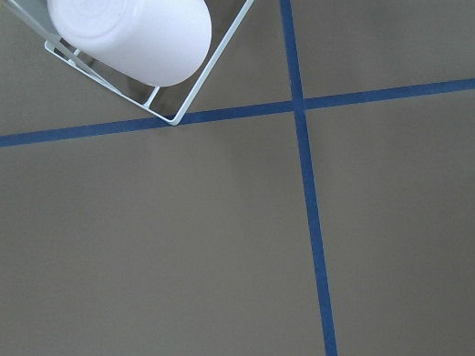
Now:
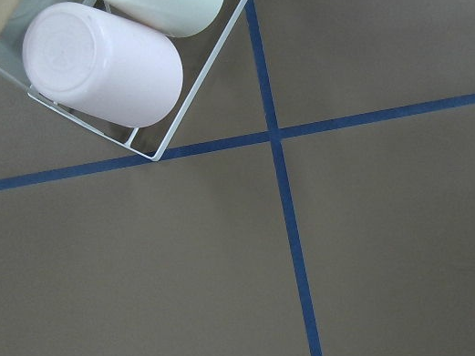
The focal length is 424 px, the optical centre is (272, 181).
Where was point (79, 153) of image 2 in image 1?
[95, 112]
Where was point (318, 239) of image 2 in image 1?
[338, 216]
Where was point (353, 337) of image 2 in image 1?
[367, 316]
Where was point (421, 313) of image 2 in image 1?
[438, 297]
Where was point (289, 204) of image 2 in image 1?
[310, 178]
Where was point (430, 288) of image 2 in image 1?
[449, 272]
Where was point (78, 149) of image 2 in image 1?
[94, 108]
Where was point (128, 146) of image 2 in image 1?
[146, 107]
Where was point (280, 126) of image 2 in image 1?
[305, 96]
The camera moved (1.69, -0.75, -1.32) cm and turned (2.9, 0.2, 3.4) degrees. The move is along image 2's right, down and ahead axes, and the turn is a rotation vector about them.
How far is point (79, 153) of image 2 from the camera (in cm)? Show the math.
In image 1: (95, 112)
Lens distortion: small
Corrected for the turn = (95, 112) rotated by (-2.9, -0.2, -3.4) degrees = (91, 144)
Shift in x = 91 - 79 = 12 px
Pixels from centre = 91 - 272 = -181 px
Depth = (focal length · move right - pixels from centre · move ahead) / shift = (424 · 1.69 - (-181) · (-1.32)) / 12 = (716.56 - 238.92) / 12 = 477.64 / 12 = 39.8 cm
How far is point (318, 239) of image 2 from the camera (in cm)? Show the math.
In image 1: (338, 216)
Lens distortion: small
Corrected for the turn = (338, 216) rotated by (-2.9, -0.2, -3.4) degrees = (339, 234)
Shift in x = 339 - 318 = 21 px
Pixels from centre = 339 - 272 = 67 px
Depth = (focal length · move right - pixels from centre · move ahead) / shift = (424 · 1.69 - 67 · (-1.32)) / 21 = (716.56 - (-88.44)) / 21 = 805 / 21 = 38.3 cm
